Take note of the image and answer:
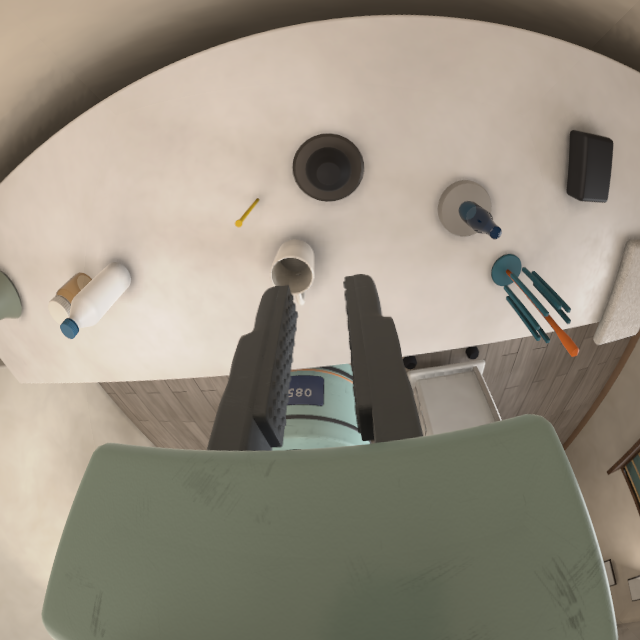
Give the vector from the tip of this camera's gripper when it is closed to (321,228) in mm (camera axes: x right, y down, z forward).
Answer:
(2, -131, 351)

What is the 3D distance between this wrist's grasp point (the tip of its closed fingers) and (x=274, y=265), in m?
0.35

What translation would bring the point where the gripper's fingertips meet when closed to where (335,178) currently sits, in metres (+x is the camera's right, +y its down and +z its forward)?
(0.021, -0.171, 0.246)

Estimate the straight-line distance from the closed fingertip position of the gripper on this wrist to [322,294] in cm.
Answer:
43.0

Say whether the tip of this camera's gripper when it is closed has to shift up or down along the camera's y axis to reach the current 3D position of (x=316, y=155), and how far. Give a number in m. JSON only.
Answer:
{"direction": "up", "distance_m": 0.209}

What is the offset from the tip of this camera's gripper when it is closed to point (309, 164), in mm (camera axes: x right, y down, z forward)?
(-15, -199, 255)

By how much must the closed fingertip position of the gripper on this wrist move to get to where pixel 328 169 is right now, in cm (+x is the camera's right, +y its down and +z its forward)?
(1.1, -18.1, 23.8)

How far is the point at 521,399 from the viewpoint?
87.10 inches

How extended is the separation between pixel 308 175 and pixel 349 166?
0.198 feet

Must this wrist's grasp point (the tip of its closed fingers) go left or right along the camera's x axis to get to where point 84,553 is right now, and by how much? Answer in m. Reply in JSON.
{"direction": "left", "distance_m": 0.038}

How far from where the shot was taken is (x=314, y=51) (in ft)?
1.02

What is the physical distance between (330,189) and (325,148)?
6.2cm

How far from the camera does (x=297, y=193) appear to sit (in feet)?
1.47

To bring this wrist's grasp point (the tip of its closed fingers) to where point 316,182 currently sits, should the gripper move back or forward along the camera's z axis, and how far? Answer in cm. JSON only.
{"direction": "forward", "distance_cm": 26.2}

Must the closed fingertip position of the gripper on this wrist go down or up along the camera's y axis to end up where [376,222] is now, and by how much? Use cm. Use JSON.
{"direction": "up", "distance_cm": 14.0}

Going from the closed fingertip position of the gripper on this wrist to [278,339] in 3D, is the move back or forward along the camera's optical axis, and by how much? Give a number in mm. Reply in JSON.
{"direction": "back", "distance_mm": 44}

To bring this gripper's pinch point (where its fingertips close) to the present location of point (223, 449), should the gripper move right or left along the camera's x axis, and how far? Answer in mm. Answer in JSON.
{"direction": "left", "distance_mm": 21}

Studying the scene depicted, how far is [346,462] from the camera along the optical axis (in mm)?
39

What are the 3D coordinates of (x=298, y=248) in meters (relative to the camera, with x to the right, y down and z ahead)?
(-0.033, -0.111, 0.461)

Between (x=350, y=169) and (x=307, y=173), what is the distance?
6.2cm
